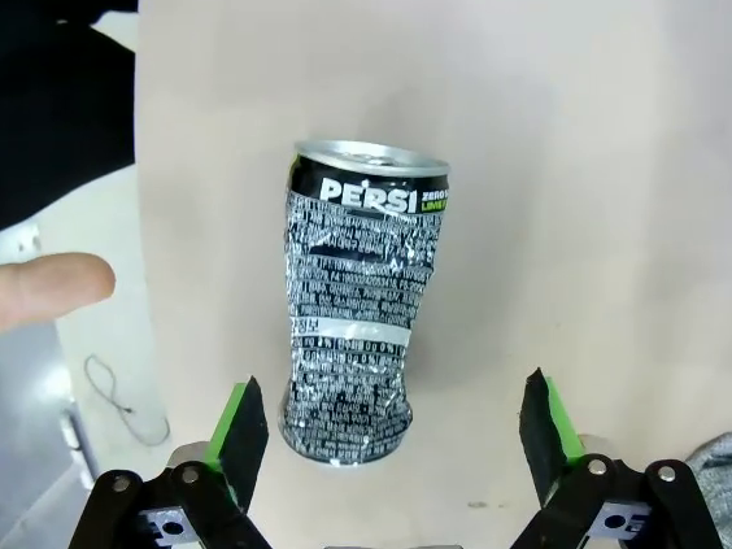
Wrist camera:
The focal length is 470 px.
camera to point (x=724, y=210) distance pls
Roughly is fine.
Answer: Approx. 0.15 metres
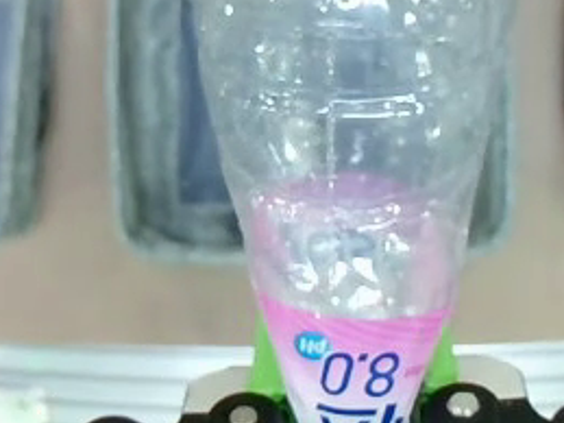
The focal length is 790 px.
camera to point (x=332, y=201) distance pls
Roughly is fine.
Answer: Approx. 0.10 metres
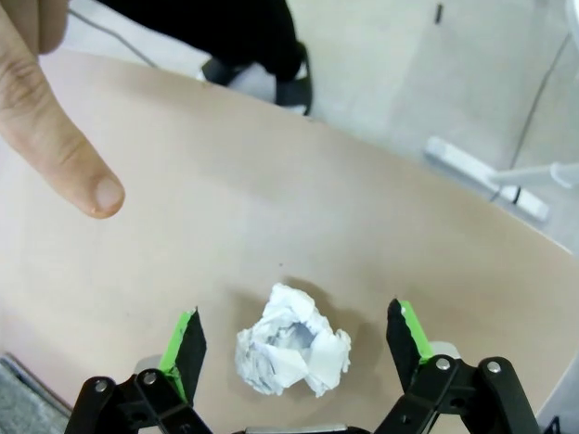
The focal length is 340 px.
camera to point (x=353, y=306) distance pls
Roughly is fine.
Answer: Approx. 0.16 metres
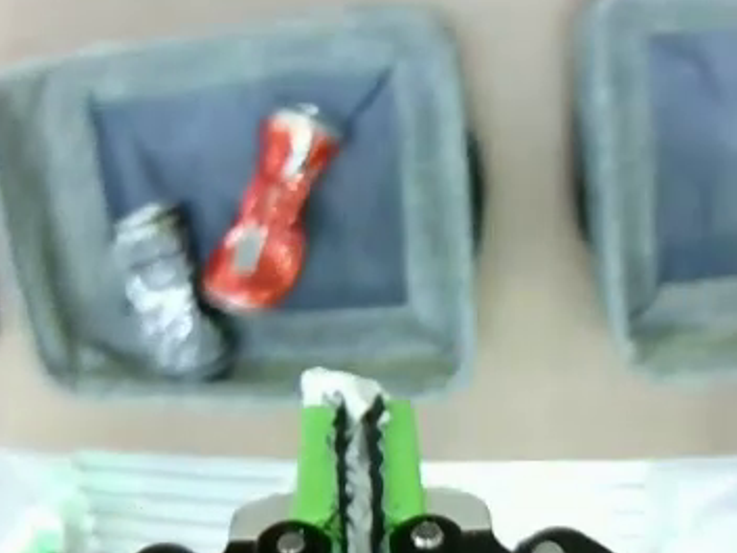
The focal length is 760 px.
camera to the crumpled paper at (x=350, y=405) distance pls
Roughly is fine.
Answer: Approx. 0.14 metres
